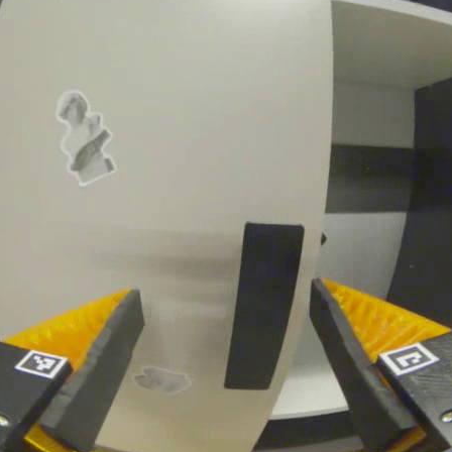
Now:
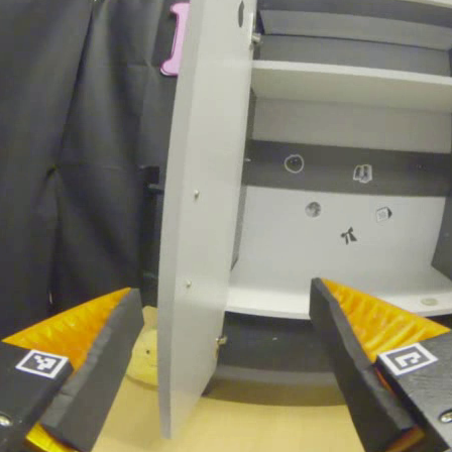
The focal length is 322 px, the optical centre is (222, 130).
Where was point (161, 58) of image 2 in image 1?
hidden
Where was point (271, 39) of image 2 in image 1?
hidden
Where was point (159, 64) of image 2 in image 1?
hidden
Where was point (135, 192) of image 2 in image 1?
hidden
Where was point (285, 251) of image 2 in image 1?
hidden
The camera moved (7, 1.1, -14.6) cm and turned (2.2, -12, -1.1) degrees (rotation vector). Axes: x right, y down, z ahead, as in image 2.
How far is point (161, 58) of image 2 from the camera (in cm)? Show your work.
In image 1: hidden, so can't triangulate
Estimated depth ≈ 95.8 cm
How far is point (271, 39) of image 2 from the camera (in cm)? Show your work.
In image 1: hidden, so can't triangulate
Estimated depth ≈ 73.9 cm
